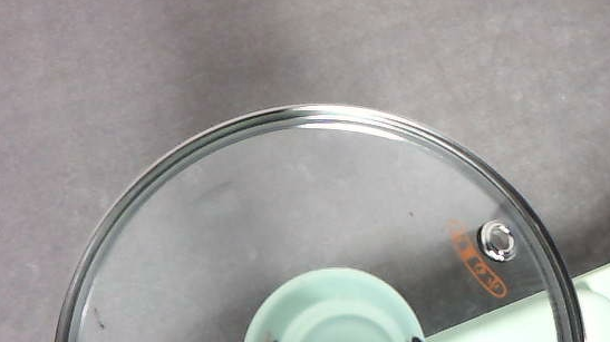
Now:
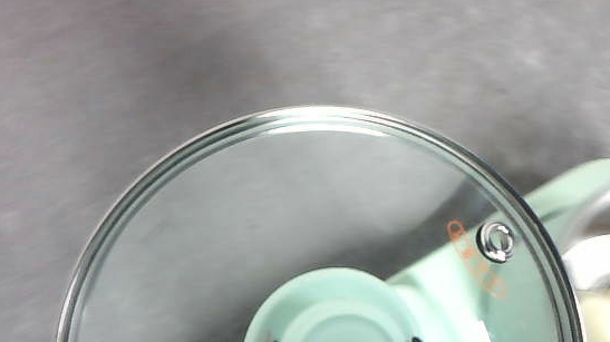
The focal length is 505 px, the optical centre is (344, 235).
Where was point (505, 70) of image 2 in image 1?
out of view
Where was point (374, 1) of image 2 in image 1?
[549, 13]
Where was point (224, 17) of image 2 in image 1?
[405, 9]
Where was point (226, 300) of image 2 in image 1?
hidden
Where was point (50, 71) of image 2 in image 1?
[239, 38]
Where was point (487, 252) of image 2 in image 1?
moved
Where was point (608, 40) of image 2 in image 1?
out of view
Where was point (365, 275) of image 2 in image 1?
moved
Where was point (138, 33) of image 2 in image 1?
[323, 14]
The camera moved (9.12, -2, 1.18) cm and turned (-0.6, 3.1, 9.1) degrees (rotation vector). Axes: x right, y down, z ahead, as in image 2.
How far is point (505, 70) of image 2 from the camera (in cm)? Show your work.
In image 1: out of view, so can't triangulate
Depth by eye ≈ 41.0 cm
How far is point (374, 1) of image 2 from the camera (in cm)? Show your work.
In image 1: (549, 13)
Lens distortion: small
Without the rotation = (549, 13) rotated by (0.6, -3.1, -9.1) degrees = (482, -16)
Shift in x = 482 − 374 = 108 px
Pixels from centre = 482 − 344 = 138 px
Depth = (focal length × move right − pixels from centre × move ahead) / shift = (505 × 9.12 − 138 × 1.18) / 108 = (4605.6 − 162.84) / 108 = 4442.76 / 108 = 41.1 cm
